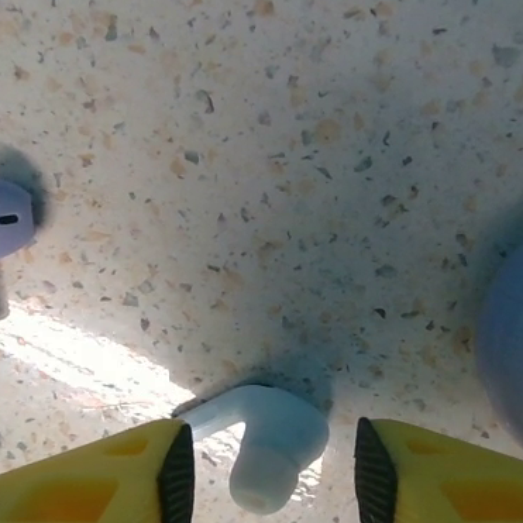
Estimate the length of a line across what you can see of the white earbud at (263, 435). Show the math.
True span ≈ 2.2 cm
Edges: (230, 389), (297, 482)
Span in the image = √((297 − 230)² + (482 − 389)²) = 115 px
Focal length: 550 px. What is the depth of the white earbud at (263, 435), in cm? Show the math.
Depth = focal length × true span ÷ span in the image = 550 × 2.2 ÷ 115 = 10.5 cm
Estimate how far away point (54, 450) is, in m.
0.121
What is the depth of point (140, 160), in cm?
10.6
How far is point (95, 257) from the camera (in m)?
0.111
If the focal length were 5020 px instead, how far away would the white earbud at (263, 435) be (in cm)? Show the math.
Depth = focal length × true span ÷ span in the image = 5020 × 2.2 ÷ 115 = 96.0 cm
